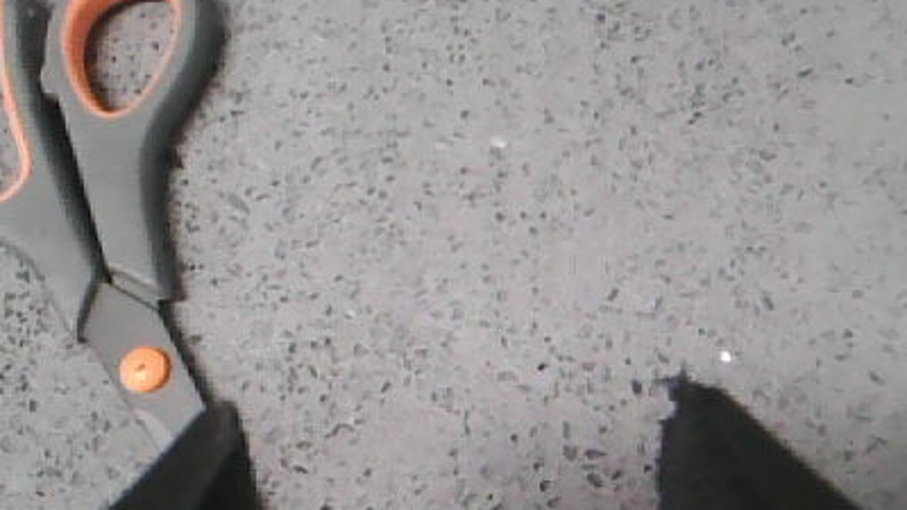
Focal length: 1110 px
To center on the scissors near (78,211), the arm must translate left.
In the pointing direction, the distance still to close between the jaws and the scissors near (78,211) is 13.5 cm.
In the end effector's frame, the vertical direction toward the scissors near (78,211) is down.
